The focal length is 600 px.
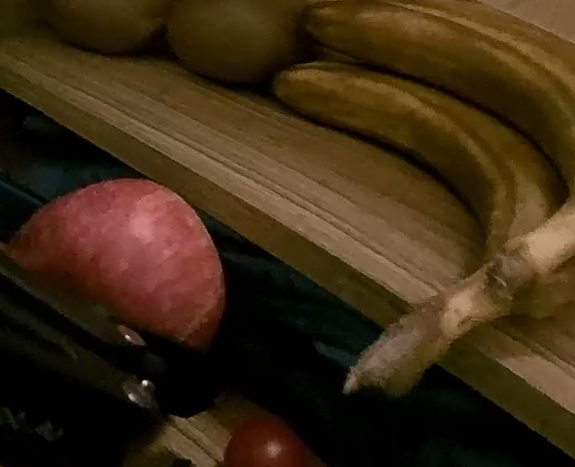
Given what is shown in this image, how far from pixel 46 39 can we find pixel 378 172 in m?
0.174

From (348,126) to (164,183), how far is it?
7.6 centimetres

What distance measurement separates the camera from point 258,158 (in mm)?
200

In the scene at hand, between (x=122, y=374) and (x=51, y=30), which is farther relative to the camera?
(x=51, y=30)

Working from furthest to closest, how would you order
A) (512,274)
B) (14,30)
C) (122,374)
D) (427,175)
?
1. (14,30)
2. (427,175)
3. (512,274)
4. (122,374)

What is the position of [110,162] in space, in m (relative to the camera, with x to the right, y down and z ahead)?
(-0.064, -0.027, 0.210)

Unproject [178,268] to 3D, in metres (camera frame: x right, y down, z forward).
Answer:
(-0.028, 0.009, 0.150)

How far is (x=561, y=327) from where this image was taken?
0.157m

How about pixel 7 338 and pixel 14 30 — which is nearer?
pixel 7 338

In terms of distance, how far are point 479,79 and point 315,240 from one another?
8.5 cm

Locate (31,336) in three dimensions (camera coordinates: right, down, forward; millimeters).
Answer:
(-39, 15, 83)

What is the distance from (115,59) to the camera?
256 mm

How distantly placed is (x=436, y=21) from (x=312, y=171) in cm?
7.2

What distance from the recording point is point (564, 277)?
0.141m

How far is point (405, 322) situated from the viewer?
0.130 m

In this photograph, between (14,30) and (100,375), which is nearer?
(100,375)

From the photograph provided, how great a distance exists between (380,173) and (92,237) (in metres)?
0.105

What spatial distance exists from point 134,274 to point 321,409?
7.3cm

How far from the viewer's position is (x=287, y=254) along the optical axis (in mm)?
172

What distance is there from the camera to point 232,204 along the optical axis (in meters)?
0.179

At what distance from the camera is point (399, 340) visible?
0.126 metres

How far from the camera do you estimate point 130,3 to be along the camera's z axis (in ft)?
0.807

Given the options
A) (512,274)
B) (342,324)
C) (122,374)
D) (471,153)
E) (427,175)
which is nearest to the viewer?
(122,374)
